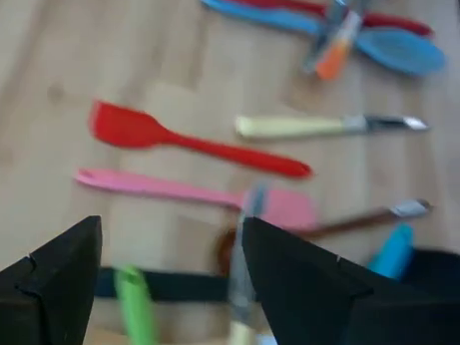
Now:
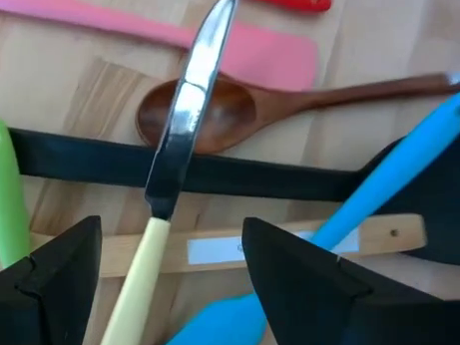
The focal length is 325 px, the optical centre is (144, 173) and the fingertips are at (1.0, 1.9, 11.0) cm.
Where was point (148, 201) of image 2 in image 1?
[231, 309]
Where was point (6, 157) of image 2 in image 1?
[142, 290]
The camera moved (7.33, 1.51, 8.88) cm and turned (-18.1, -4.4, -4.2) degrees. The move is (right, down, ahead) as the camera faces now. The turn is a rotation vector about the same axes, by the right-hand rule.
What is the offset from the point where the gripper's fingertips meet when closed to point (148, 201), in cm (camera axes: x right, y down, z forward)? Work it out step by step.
Same point in image 1: (231, 309)
Lens distortion: small
Without the rotation = (231, 309) rotated by (18.1, 4.4, 4.2) degrees = (244, 207)
Disparity in x = 244 - 148 = 96 px
Pixels from centre = 244 - 144 = 100 px
Depth = (focal length * move right - pixels from centre * move ahead) / disparity = (325 * 7.33 - 100 * 8.88) / 96 = (2382.25 - 888) / 96 = 1494.25 / 96 = 15.6 cm
Right of the camera = (x - centre x) * depth / focal length = (148 - 144) * 15.6 / 325 = 0.2 cm
Down from the camera = (y - centre y) * depth / focal length = (201 - 173) * 15.6 / 325 = 1.3 cm
From the fingertips = (right, down, depth) - fingertips = (0.2, 1.3, 15.6) - (1.0, 1.9, 11.0) = (-0.8, -0.6, 4.6) cm
Between the fingers? no
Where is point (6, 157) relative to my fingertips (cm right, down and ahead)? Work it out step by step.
Same point in image 1: (142, 290)
Lens distortion: small
Without the rotation = (142, 290) rotated by (18.1, 4.4, 4.2) degrees = (162, 183)
Disparity in x = 162 - 6 = 156 px
Pixels from centre = 162 - 144 = 18 px
Depth = (focal length * move right - pixels from centre * move ahead) / disparity = (325 * 7.33 - 18 * 8.88) / 156 = (2382.25 - 159.84) / 156 = 2222.41 / 156 = 14.2 cm
Right of the camera = (x - centre x) * depth / focal length = (6 - 144) * 14.2 / 325 = -6.0 cm
Down from the camera = (y - centre y) * depth / focal length = (157 - 173) * 14.2 / 325 = -0.7 cm
From the fingertips = (right, down, depth) - fingertips = (-6.0, -0.7, 14.2) - (1.0, 1.9, 11.0) = (-7.0, -2.6, 3.2) cm
Between the fingers? no
